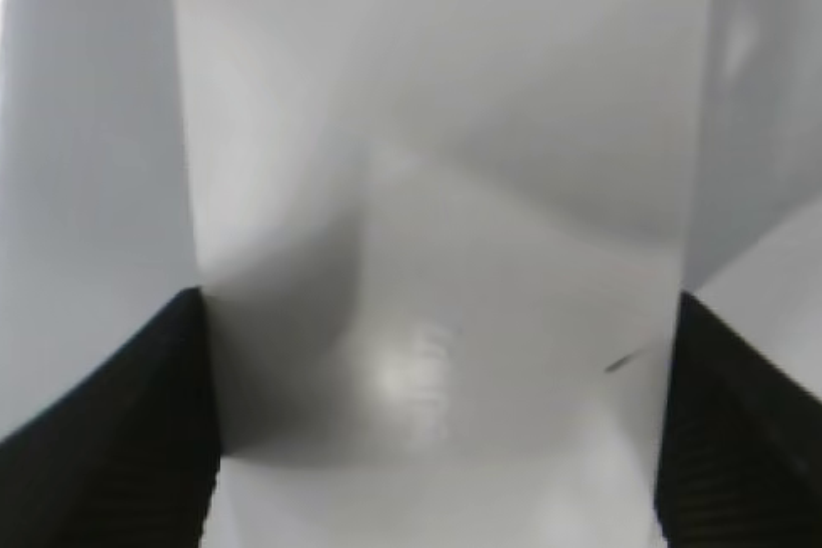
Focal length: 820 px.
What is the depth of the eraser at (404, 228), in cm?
10.2
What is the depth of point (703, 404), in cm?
9.2
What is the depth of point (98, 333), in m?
0.15
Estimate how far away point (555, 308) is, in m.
0.10
